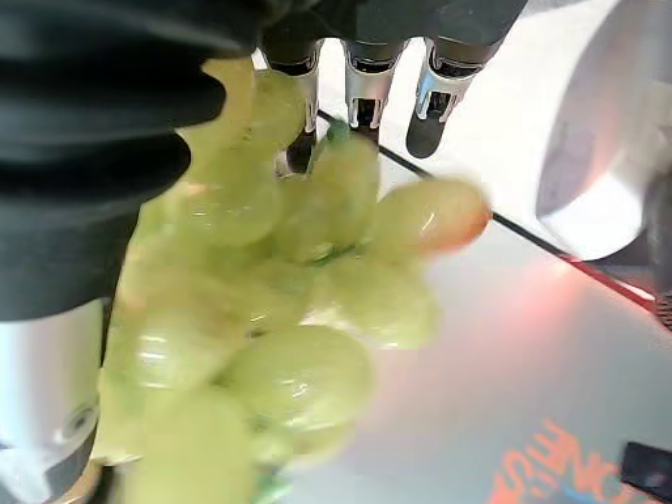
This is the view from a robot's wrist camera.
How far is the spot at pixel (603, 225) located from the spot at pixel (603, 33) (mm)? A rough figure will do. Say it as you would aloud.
One hundred seventeen millimetres.
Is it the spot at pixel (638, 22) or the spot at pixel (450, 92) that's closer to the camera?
The spot at pixel (450, 92).
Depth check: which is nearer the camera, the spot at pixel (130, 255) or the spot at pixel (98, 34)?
The spot at pixel (98, 34).
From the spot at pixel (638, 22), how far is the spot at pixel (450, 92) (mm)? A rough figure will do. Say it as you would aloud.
One hundred eighty-four millimetres.
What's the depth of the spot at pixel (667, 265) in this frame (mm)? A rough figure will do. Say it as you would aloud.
One hundred sixty-six millimetres.
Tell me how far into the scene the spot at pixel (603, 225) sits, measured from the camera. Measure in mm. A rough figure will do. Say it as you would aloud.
Two hundred thirty-three millimetres.
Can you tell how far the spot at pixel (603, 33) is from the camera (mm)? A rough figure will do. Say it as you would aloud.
Two hundred fifty-three millimetres.
